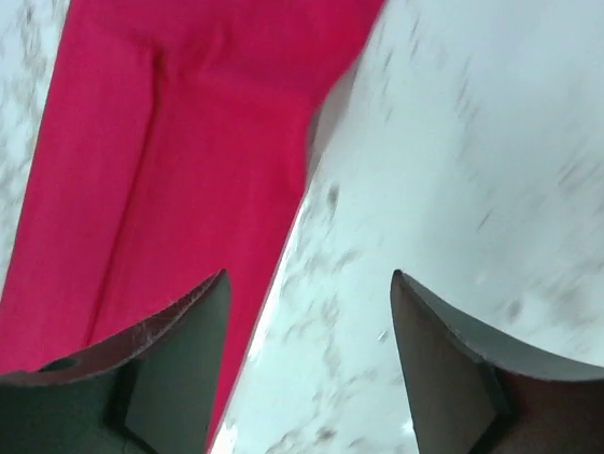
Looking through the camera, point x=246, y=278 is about 296 mm away.
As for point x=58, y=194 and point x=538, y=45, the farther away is point x=58, y=194.
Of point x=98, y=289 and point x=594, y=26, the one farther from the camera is point x=98, y=289.
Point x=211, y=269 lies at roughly 301 mm from the camera.
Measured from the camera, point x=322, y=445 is 294 mm away.
